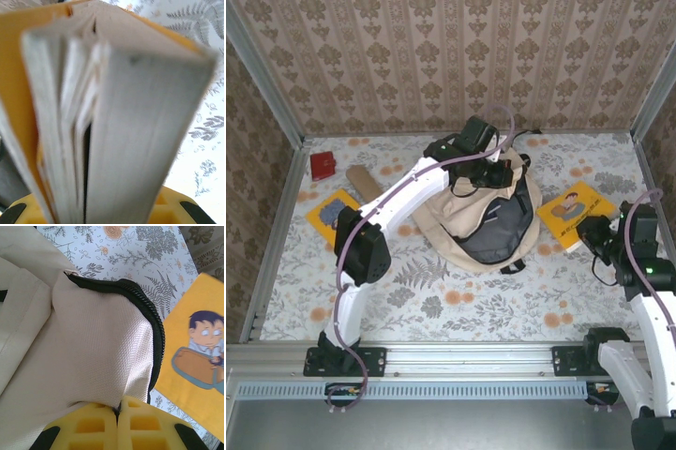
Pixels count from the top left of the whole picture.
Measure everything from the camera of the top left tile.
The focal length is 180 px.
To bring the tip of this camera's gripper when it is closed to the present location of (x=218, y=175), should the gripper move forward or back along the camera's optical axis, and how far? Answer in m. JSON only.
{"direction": "forward", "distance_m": 0.141}

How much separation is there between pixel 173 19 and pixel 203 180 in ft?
0.79

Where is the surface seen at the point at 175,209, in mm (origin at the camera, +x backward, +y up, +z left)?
(-59, -31, -20)

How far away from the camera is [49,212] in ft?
0.19

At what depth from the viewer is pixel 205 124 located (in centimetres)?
24.9

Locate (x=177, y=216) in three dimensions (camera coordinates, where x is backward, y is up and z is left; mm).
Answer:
(-56, -32, -20)

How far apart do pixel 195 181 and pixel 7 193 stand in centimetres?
25.0

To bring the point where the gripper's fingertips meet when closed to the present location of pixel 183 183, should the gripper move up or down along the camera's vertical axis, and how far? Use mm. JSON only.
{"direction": "down", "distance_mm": 63}

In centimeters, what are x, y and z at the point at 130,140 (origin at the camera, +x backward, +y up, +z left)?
(-5.1, -0.8, -0.5)

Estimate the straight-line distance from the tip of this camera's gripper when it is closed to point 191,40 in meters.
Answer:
0.26

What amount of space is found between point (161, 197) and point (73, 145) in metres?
0.04

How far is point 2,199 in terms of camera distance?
230mm

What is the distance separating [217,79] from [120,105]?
243 millimetres

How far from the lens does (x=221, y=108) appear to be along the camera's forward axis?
0.787 ft

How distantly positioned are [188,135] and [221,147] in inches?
1.64

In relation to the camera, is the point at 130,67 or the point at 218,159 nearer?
the point at 130,67

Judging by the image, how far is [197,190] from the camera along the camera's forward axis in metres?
0.25

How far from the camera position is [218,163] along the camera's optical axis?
23.6cm

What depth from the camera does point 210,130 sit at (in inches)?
9.64

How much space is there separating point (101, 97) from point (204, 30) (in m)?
0.28

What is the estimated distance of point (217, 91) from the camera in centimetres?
24.5

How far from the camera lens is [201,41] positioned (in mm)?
262

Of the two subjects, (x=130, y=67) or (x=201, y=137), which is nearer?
(x=130, y=67)

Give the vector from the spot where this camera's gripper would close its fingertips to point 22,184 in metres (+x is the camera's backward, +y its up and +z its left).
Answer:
(-0.142, -0.062, 0.114)
